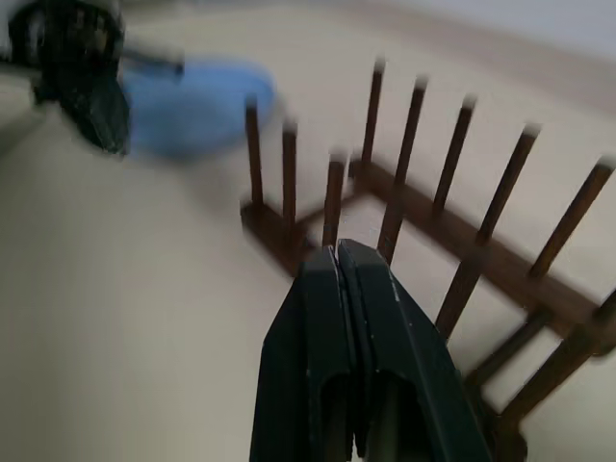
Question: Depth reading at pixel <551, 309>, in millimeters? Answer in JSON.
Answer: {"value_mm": 202}

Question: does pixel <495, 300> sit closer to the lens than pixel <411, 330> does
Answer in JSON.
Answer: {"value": false}

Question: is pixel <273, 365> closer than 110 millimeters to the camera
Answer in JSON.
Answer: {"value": true}

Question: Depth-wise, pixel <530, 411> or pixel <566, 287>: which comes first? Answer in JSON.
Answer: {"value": "pixel <530, 411>"}

